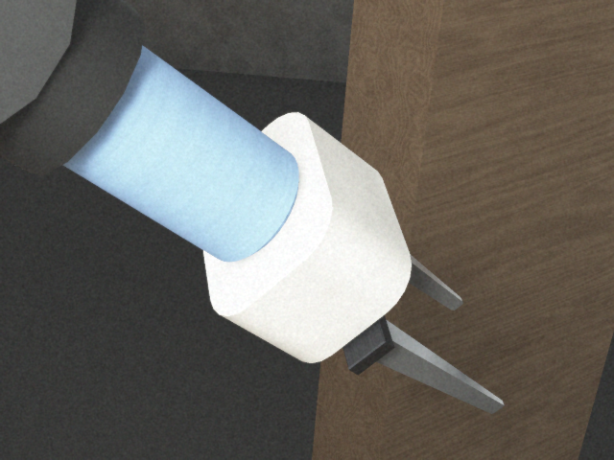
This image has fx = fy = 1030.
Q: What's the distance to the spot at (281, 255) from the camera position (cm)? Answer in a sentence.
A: From where the picture was taken, the spot at (281, 255) is about 34.6 centimetres away.
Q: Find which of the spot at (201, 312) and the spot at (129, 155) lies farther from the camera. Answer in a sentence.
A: Comparing the spot at (201, 312) with the spot at (129, 155), the object at greater depth is the spot at (201, 312).
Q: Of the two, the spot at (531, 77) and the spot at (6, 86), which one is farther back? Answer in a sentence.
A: From the camera's viewpoint, the farther of the spot at (531, 77) and the spot at (6, 86) is the spot at (531, 77).
